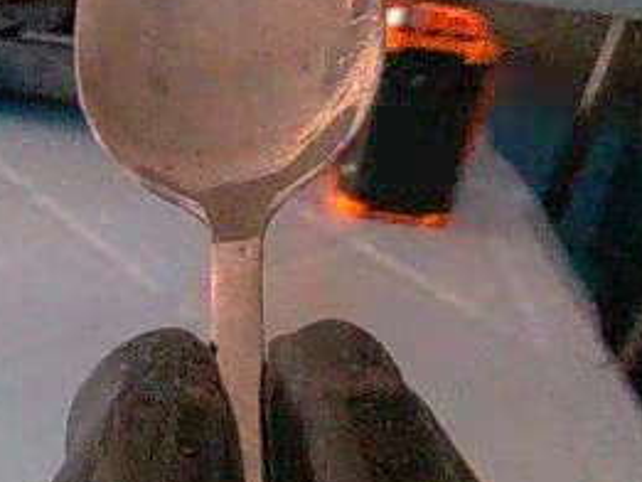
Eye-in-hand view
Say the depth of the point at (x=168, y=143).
~12.7 cm
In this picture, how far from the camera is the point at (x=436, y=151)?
~46.6 cm
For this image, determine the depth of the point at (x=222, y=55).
~12.6 cm
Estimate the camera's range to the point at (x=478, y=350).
~37.2 cm
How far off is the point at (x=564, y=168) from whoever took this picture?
~107.7 cm
